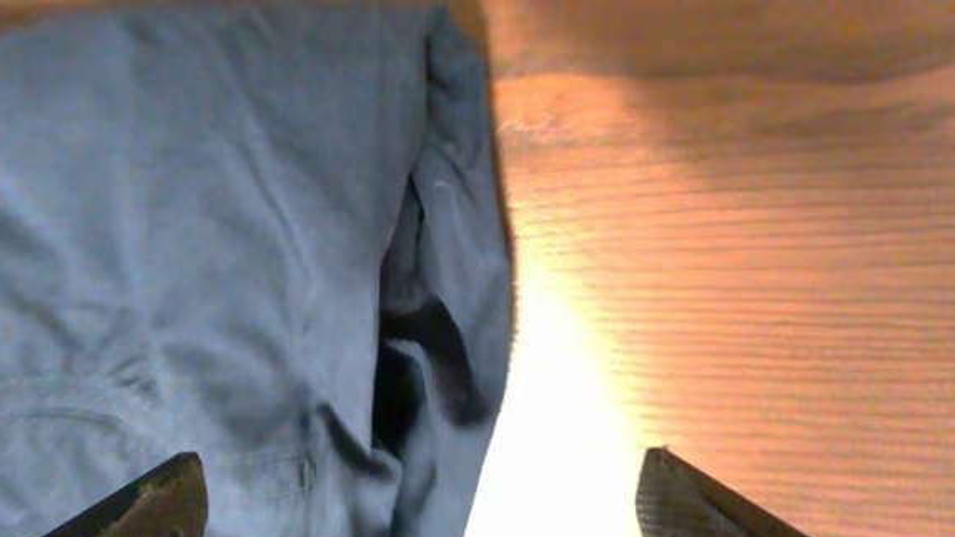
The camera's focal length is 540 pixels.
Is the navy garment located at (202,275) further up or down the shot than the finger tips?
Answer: The navy garment located at (202,275) is further up in the shot.
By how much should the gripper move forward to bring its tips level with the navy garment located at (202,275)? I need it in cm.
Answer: The navy garment located at (202,275) is 10.9 cm ahead.
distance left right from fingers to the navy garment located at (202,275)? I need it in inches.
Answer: 3.1 in to the left to line up with the navy garment located at (202,275).
